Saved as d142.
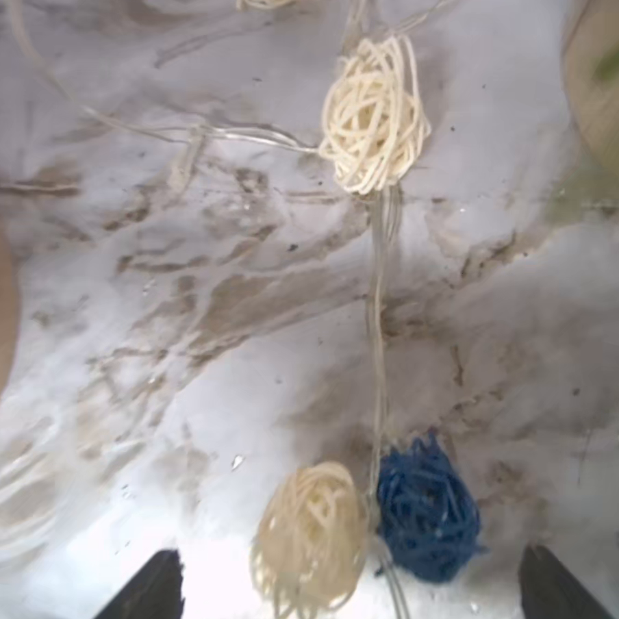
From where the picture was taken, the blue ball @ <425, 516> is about 113 millimetres away.
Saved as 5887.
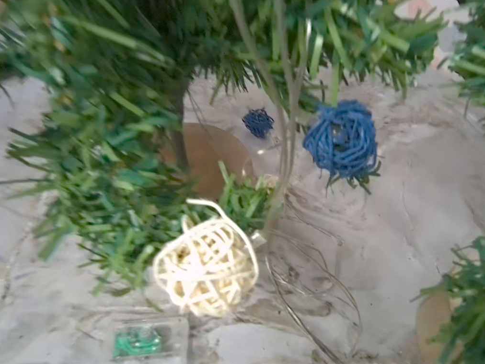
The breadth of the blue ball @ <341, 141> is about 29 millimetres.
